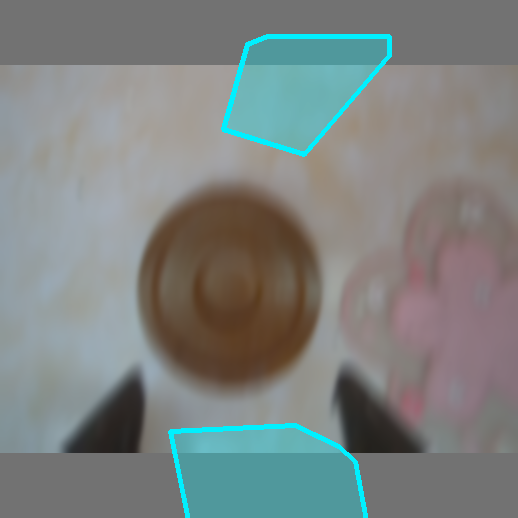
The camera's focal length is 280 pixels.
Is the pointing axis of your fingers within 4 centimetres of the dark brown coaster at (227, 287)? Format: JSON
{"estimate": true}
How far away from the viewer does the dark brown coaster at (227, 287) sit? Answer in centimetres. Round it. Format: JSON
{"estimate_cm": 17}
